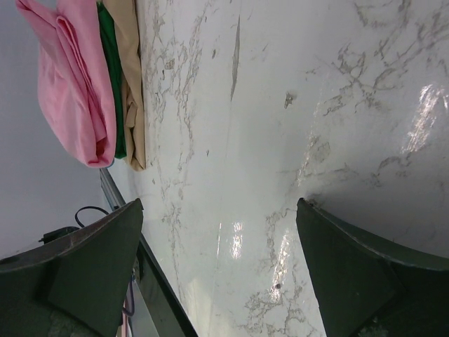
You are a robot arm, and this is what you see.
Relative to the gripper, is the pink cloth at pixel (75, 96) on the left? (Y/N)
Y
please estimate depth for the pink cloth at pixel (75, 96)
334 mm
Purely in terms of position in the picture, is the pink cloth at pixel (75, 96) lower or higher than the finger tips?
higher
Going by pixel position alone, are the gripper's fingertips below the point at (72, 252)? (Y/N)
N
